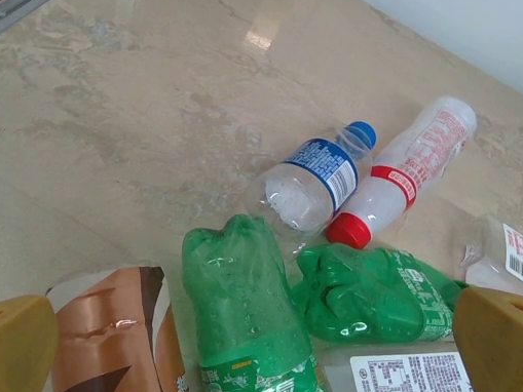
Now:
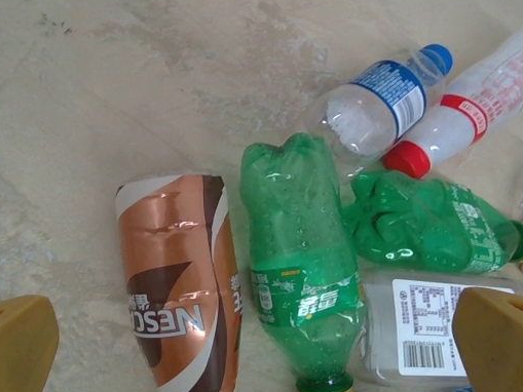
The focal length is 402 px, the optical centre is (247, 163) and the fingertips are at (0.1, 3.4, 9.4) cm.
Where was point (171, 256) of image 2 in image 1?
[107, 362]
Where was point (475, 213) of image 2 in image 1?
[420, 278]
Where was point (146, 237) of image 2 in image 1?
[78, 344]
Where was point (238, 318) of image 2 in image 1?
out of view
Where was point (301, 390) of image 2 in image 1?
out of view
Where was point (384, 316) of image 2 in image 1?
out of view
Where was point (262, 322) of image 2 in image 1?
out of view
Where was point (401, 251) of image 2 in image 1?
[355, 326]
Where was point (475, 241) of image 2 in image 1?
[424, 306]
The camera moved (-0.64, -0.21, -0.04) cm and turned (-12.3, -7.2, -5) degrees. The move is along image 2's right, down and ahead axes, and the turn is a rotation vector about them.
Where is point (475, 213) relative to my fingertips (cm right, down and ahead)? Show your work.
In image 1: (420, 278)
Lens distortion: small
Without the rotation = (420, 278) rotated by (12.3, 7.2, 5) degrees = (467, 210)
Shift in x = 467 - 475 = -8 px, too small to triangulate
Estimated depth ≈ 27.9 cm
Right of the camera ≈ 16.0 cm
Down from the camera ≈ 3.5 cm
From the fingertips = (right, down, depth) - fingertips = (16.0, 3.5, 27.9) - (0.1, 3.4, 9.4) = (15.9, 0.1, 18.5) cm
Between the fingers? no
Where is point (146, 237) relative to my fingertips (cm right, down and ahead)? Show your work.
In image 1: (78, 344)
Lens distortion: small, but the shift is too small to rely on once the turn is undone
Estimated depth ≈ 19.0 cm
Right of the camera = (x - centre x) · depth / focal length = (146 - 247) · 19.0 / 402 = -4.8 cm
Down from the camera = (y - centre y) · depth / focal length = (237 - 163) · 19.0 / 402 = 3.5 cm
From the fingertips = (right, down, depth) - fingertips = (-4.8, 3.5, 19.0) - (0.1, 3.4, 9.4) = (-4.9, 0.1, 9.6) cm
Between the fingers? no
